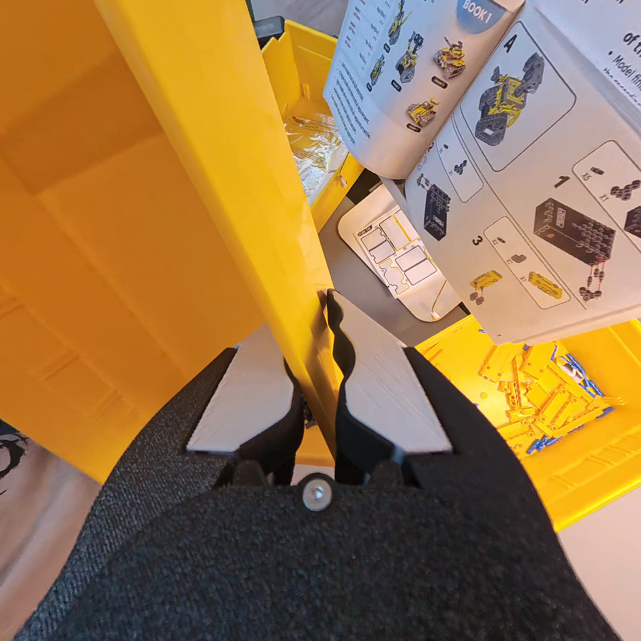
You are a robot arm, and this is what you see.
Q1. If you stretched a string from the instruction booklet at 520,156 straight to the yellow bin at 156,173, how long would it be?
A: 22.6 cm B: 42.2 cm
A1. A

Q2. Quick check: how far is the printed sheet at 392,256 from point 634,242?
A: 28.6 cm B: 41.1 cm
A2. A

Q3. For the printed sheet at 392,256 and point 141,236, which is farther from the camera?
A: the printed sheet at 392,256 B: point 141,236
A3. A

